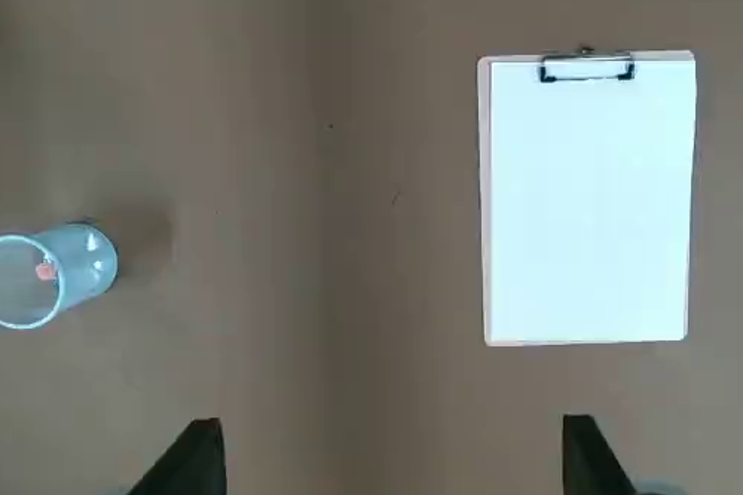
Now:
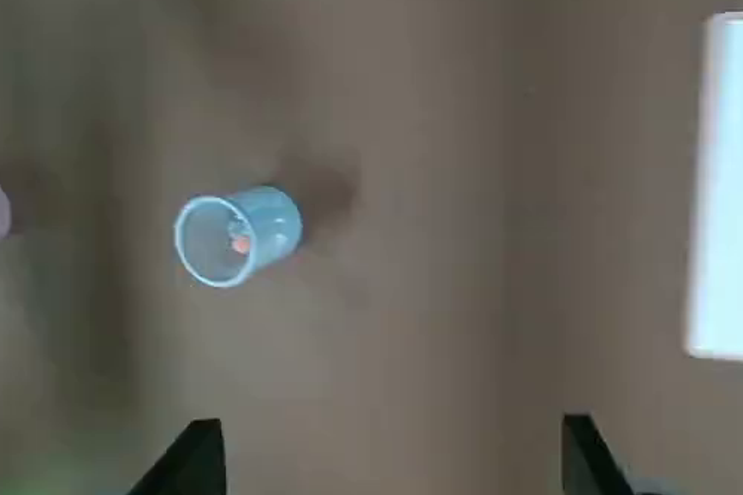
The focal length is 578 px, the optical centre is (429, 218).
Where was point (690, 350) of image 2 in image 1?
[490, 341]
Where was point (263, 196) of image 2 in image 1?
[74, 234]
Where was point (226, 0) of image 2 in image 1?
[23, 37]
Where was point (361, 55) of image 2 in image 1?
[172, 93]
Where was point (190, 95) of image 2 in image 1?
out of view
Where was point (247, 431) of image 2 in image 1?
[64, 487]
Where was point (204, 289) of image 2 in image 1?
[4, 332]
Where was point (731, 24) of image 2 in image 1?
[494, 65]
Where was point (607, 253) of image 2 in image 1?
[412, 264]
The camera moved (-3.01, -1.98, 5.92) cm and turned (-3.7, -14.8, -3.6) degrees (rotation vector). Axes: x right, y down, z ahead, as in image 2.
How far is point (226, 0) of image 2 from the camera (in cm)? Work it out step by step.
Same point in image 1: (23, 37)
Lens distortion: small
Corrected for the turn = (23, 37) rotated by (3.7, 14.8, 3.6) degrees = (221, 3)
Disparity in x = 221 - 226 = -5 px, too small to triangulate
Depth by eye ≈ 60.6 cm
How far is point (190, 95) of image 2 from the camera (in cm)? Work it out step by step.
Same point in image 1: out of view, so can't triangulate
Depth by eye ≈ 64.0 cm
